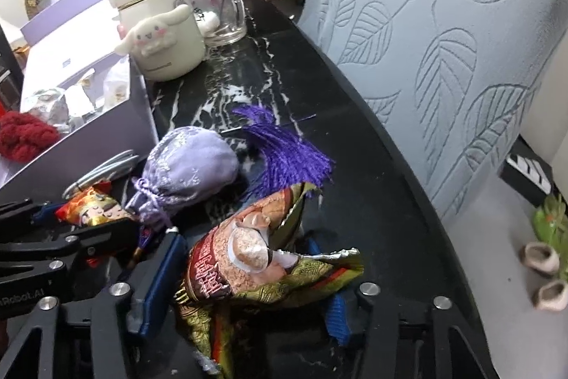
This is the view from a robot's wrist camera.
Q: If this image were a map with north pointing up, which of the lilac pouch or the snack packet at pixel (244, 262) would lie further north?
A: The lilac pouch
Q: Hooking the lilac pouch and towing it rightward across the picture would take it which way, toward the centre or away from the centre?
A: Toward the centre
Q: If a radar at the camera scanned the scene, which of the lilac pouch or the snack packet at pixel (244, 262) would give the longer echo delay?
A: The lilac pouch
Q: For a loop over y counting down from height-1 in top-left-origin pixel coordinates, which is reached first, the lilac pouch or the snack packet at pixel (244, 262)?
A: The snack packet
